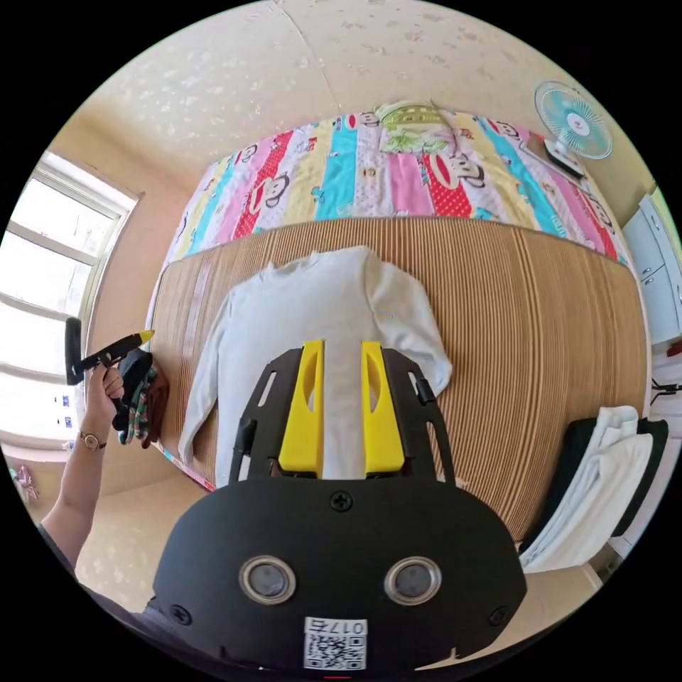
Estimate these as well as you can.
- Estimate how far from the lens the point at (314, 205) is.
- 48.9 cm
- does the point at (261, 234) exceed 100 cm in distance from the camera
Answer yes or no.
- No
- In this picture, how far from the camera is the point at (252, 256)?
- 51.8 cm
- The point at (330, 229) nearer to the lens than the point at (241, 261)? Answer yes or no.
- Yes
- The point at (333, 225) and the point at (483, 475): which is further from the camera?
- The point at (333, 225)
